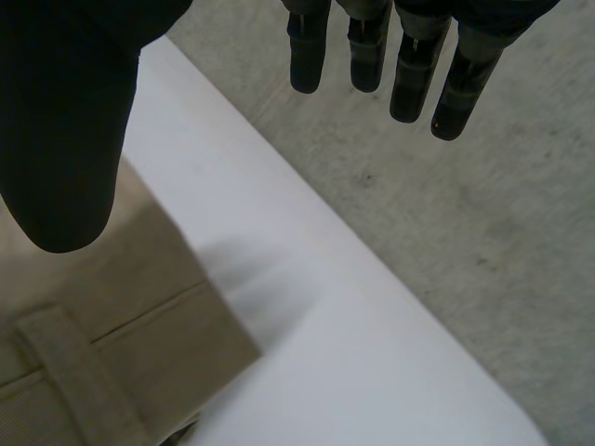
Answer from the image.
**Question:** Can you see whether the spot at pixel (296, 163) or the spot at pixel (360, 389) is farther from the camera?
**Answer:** spot at pixel (296, 163)

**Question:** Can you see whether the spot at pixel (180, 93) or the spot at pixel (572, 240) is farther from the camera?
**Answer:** spot at pixel (180, 93)

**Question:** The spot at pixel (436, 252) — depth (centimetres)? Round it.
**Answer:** 54

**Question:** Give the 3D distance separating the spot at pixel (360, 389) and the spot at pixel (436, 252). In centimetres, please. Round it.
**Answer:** 27

